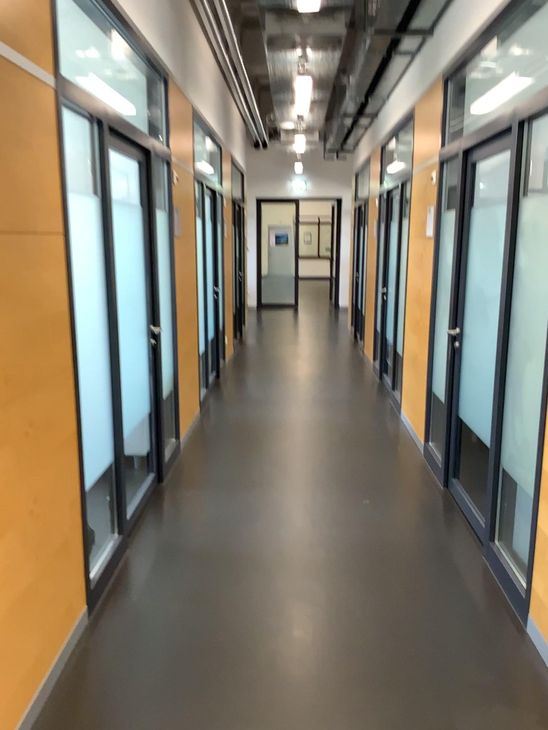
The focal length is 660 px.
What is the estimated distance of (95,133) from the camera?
2.97m

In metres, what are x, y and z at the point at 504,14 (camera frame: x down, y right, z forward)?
(-1.63, 1.07, 3.09)

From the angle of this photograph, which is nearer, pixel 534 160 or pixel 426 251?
pixel 534 160

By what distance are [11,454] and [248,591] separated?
141cm

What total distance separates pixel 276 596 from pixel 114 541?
912 mm

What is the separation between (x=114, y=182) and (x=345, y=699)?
2.54 m

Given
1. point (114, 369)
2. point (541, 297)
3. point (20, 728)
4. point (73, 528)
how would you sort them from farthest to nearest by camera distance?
point (114, 369), point (541, 297), point (73, 528), point (20, 728)

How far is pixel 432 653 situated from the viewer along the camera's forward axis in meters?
2.52

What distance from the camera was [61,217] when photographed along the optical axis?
7.88ft

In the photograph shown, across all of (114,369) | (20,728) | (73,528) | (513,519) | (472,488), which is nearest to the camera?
(20,728)

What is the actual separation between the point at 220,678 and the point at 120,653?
42cm

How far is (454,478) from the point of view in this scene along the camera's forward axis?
4307 mm

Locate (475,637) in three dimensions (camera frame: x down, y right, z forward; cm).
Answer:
(108, 80, 261)

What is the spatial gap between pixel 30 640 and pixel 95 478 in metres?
1.83

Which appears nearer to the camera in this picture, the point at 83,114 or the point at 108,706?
the point at 108,706

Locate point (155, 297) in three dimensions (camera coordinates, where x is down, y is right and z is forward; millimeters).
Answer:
(-422, -752, 4179)

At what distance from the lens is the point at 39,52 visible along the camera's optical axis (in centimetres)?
219

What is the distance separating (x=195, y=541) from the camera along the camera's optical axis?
11.3 ft

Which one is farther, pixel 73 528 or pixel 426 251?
pixel 426 251

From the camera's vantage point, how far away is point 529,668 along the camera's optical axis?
243cm

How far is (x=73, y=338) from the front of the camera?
8.50 feet

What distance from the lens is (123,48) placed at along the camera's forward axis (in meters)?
3.38

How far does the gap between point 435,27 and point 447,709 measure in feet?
13.6
